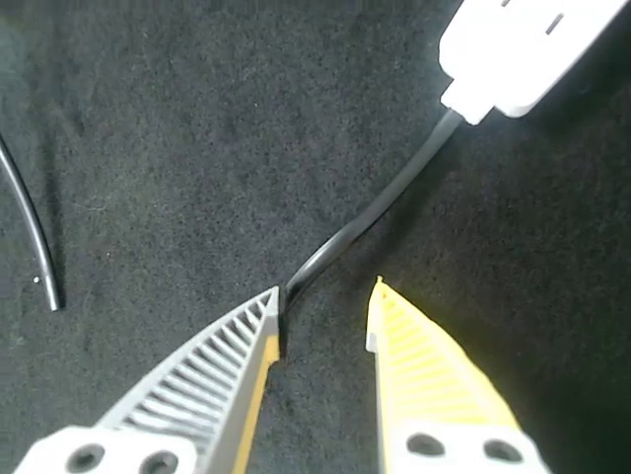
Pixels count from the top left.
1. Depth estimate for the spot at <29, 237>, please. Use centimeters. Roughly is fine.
15 centimetres.
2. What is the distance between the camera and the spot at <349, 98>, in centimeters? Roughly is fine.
12 centimetres.
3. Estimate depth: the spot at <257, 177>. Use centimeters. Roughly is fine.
13 centimetres.
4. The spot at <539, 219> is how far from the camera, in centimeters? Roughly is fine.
11 centimetres.
